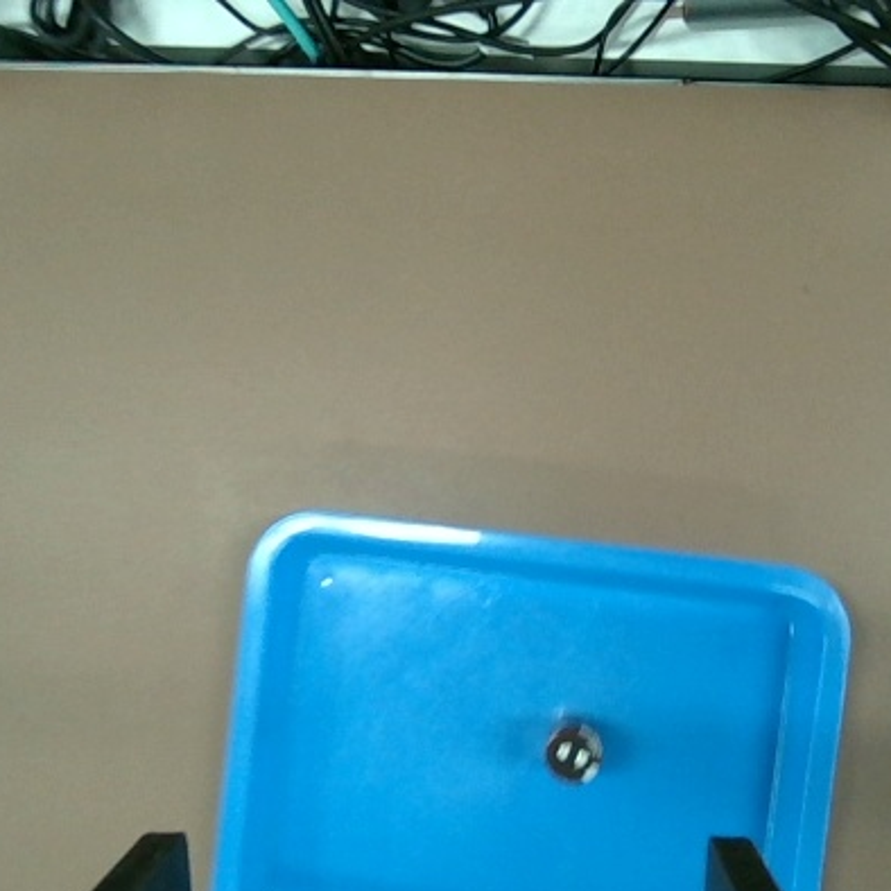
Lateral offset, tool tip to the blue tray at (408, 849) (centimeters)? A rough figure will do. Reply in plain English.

5 cm to the left to line up with the blue tray.

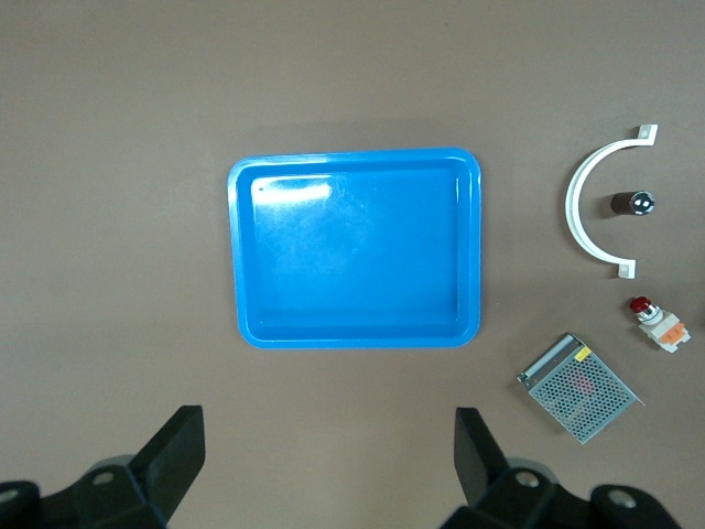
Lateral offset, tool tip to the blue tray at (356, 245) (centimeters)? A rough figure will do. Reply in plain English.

1 cm to the right to line up with the blue tray.

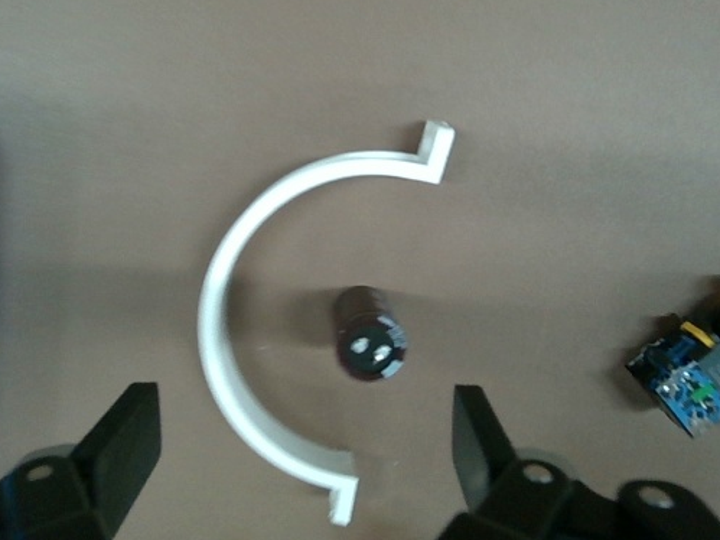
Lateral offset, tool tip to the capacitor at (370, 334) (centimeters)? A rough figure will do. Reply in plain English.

2 cm to the right to line up with the capacitor at (370, 334).

